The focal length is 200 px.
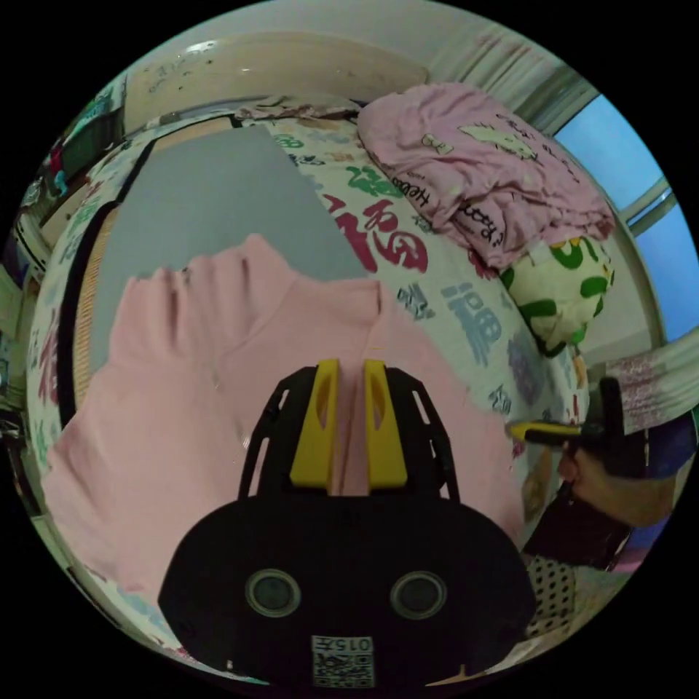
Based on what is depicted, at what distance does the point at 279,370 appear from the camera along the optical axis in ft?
0.871

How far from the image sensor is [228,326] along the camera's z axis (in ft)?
0.829

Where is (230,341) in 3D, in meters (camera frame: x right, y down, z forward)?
(-0.165, -0.020, 0.251)

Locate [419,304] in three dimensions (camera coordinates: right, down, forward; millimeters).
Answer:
(135, -103, 385)

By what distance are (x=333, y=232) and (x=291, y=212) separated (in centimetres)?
10.4

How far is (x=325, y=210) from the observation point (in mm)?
387

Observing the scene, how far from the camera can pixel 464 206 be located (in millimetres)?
442

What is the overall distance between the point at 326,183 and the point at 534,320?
0.744 metres

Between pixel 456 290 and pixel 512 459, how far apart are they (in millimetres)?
430

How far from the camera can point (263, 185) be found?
36.5cm

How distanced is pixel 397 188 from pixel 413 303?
0.453 metres

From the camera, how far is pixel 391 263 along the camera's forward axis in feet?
1.287

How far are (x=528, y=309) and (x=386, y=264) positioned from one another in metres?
0.510

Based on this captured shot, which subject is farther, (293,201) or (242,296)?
(293,201)

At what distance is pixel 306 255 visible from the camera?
33.5 centimetres

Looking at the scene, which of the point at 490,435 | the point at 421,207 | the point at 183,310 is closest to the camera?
the point at 183,310

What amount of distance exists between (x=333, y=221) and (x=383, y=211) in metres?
0.159

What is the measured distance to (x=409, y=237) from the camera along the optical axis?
0.438 m

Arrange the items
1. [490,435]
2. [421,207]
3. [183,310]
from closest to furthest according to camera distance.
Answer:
1. [183,310]
2. [490,435]
3. [421,207]

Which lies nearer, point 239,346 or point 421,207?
point 239,346

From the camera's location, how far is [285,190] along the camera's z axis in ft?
1.234

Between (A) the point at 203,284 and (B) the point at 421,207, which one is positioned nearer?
(A) the point at 203,284

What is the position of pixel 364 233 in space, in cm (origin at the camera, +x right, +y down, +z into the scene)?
(2.8, -26.7, 39.7)
